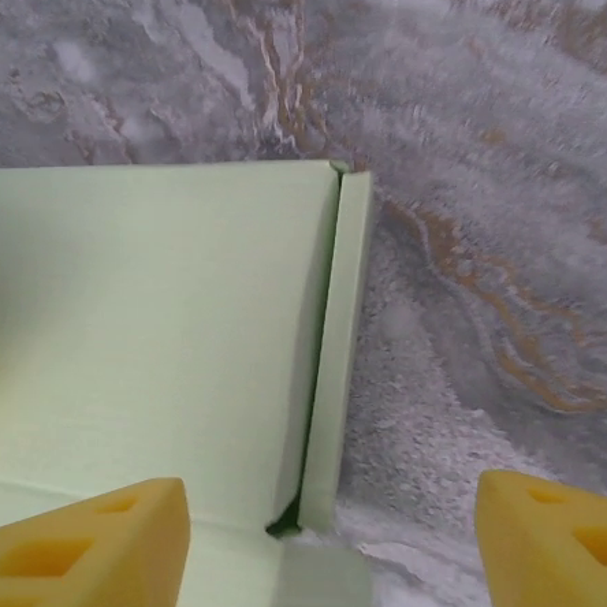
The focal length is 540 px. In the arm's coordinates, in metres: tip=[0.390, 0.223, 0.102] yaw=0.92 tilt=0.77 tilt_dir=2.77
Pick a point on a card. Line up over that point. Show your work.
Card: pixel (133, 324)
Where the gripper would land: (398, 480)
Error right in the picture ≈ -0.067 m
Error up in the picture ≈ 0.045 m
Picture right, in the arm's axes = (cos(yaw), sin(yaw)) = (cos(0.92), sin(0.92)) = (0.606, 0.796)
Picture up, in the arm's axes = (-sin(yaw), cos(yaw)) = (-0.796, 0.606)
Move = error right · picture right + error up · picture up = -0.067 · (0.606, 0.796) + 0.045 · (-0.796, 0.606) = (-0.076, -0.026) m
New position = tip + move = (0.390, 0.223) + (-0.076, -0.026) = (0.314, 0.197) m
Distance to move = √((-0.076)² + (-0.026)²) = 0.080 m
Lined up before moving (within 0.02 m)? 0.080 ≥ 0.02, so no
